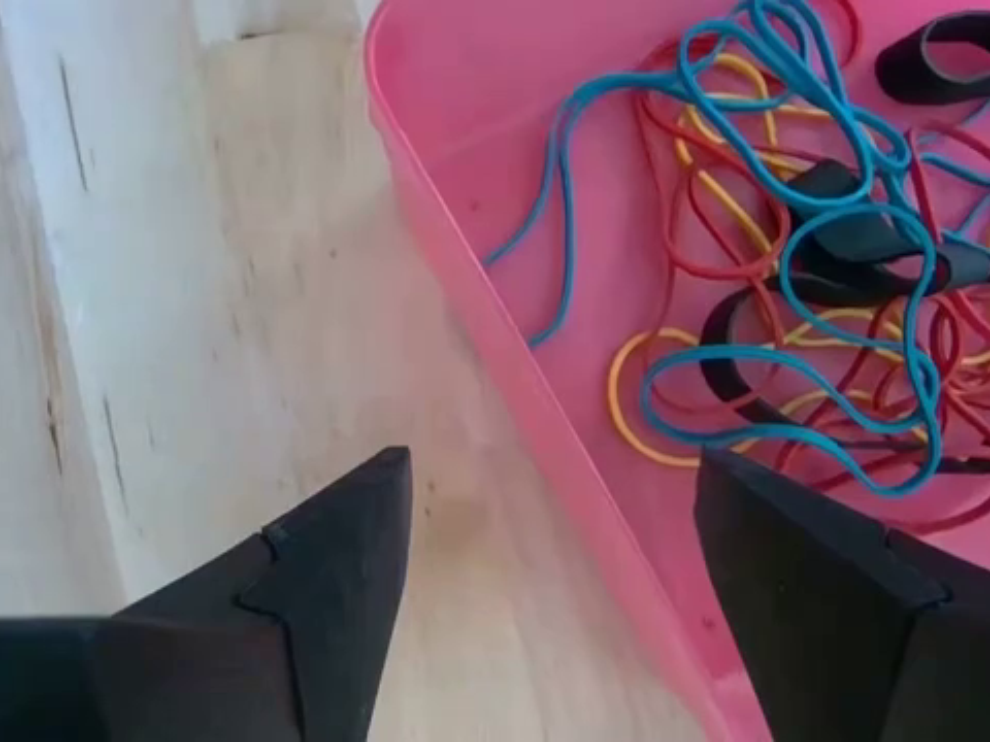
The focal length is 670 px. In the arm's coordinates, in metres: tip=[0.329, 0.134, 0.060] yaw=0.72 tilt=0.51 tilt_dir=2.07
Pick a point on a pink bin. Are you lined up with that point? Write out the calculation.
Pink bin: at (477, 62)
Spot straight below the gripper: (514, 473)
Offset right in the picture ~ -0.012 m
Offset up in the picture ~ 0.117 m
Picture right, in the arm's axes = (cos(yaw), sin(yaw)) = (cos(0.72), sin(0.72)) = (0.752, 0.659)
Picture up, in the arm's axes = (-sin(yaw), cos(yaw)) = (-0.659, 0.752)
Move = offset right * picture right + offset up * picture up = -0.012 * (0.752, 0.659) + 0.117 * (-0.659, 0.752) = (-0.086, 0.080) m
Target = tip + move = (0.329, 0.134) + (-0.086, 0.080) = (0.243, 0.214) m
Length of the move = sqrt((-0.086)**2 + 0.080**2) = 0.117 m
Lined up (within 0.02 m)? 0.117 >= 0.02, so no
